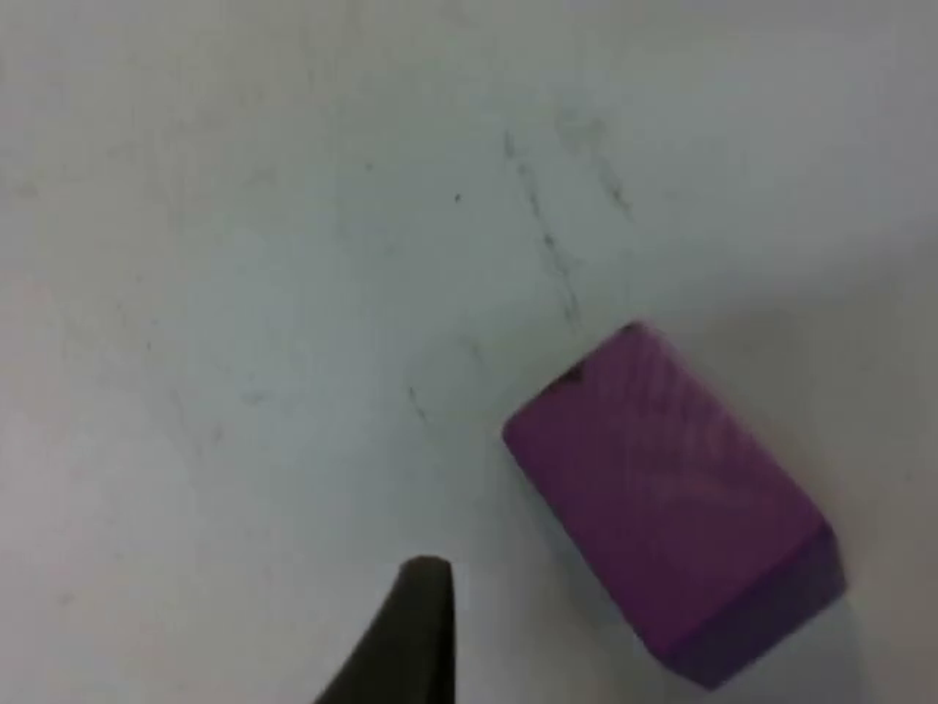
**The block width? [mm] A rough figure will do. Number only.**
30

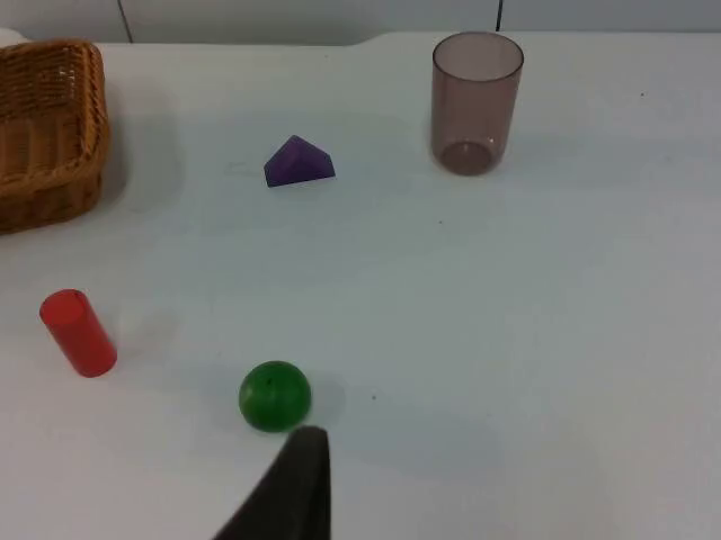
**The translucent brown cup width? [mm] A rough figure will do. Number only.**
63

